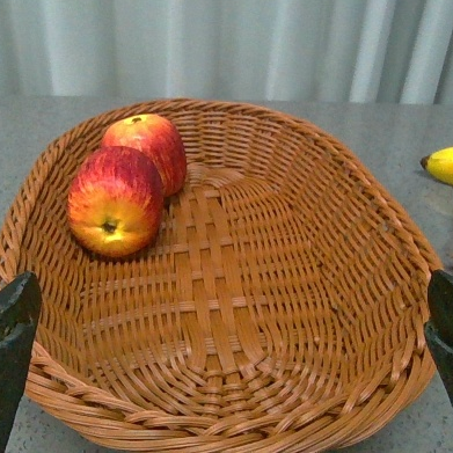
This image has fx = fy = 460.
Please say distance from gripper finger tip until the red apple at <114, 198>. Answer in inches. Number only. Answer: 7.7
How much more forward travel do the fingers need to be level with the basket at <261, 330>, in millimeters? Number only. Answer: 112
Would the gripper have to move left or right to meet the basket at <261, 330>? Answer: right
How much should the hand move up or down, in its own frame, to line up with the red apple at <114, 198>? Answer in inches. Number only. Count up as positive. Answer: -3.4
